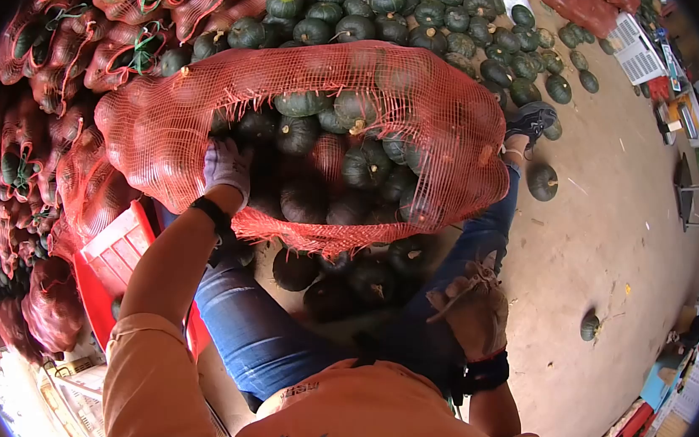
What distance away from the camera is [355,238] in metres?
0.439

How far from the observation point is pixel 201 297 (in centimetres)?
41.5

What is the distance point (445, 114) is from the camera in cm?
34.2

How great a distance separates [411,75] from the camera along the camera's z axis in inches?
13.63

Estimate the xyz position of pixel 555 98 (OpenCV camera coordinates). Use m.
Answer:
(0.721, -0.421, 0.614)

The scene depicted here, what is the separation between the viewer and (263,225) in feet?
1.417

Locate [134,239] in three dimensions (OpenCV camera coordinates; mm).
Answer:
(-541, 50, 484)

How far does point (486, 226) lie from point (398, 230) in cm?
21.2

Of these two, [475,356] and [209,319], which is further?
[209,319]

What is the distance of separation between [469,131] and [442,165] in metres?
0.075

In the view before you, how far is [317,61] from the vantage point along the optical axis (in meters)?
0.345

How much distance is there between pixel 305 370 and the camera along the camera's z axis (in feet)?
1.245

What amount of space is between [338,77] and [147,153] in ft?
1.101

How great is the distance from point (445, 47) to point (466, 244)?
573 mm

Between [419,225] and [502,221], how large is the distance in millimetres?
237

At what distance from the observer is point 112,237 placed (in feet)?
1.510

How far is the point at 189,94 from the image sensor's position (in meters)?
0.325

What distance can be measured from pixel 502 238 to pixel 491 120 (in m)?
0.249

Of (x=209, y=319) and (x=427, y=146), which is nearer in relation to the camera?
(x=427, y=146)

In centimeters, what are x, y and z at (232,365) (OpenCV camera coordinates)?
(-20.8, 26.0, 37.3)
